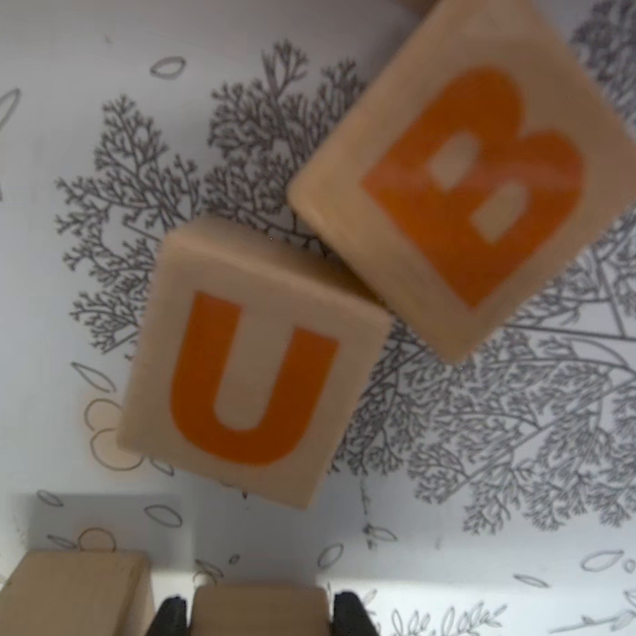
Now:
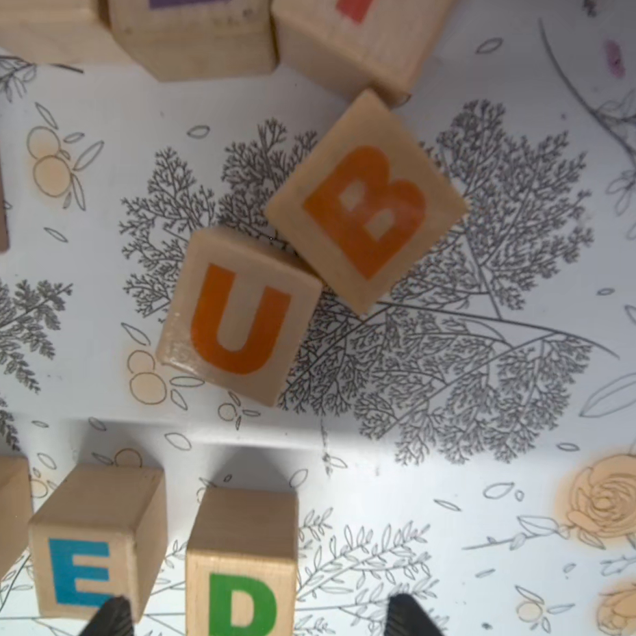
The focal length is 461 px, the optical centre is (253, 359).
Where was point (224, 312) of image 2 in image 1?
[225, 370]
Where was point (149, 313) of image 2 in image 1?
[111, 348]
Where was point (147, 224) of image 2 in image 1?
[98, 218]
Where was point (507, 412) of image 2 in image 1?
[622, 462]
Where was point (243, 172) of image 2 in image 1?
[241, 131]
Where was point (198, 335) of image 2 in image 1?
[183, 407]
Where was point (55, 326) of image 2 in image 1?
out of view
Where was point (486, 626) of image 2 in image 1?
out of view
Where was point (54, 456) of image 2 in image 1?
out of view
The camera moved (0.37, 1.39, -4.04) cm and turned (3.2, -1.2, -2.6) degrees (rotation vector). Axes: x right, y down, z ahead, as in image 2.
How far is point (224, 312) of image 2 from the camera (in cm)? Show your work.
Match in image 1: (225, 370)
Lens distortion: small
With the camera's turn undone = (225, 370) rotated by (-3.2, 1.2, 2.6) degrees = (234, 395)
Disparity in y = 395 − 312 = 83 px
Pixels from centre = 395 − 359 = 36 px
Depth = (focal length × move down − pixels from centre × move ahead) ÷ disparity = (461 × 1.39 − 36 × (-4.04)) ÷ 83 = (640.79 − (-145.44)) ÷ 83 = 786.23 ÷ 83 = 9.5 cm
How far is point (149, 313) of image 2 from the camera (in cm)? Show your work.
Match in image 1: (111, 348)
Lens distortion: small
With the camera's turn undone = (111, 348) rotated by (-3.2, 1.2, 2.6) degrees = (122, 368)
Disparity in y = 368 − 313 = 55 px
Pixels from centre = 368 − 359 = 9 px
Depth = (focal length × move down − pixels from centre × move ahead) ÷ disparity = (461 × 1.39 − 9 × (-4.04)) ÷ 55 = (640.79 − (-36.36)) ÷ 55 = 677.15 ÷ 55 = 12.3 cm
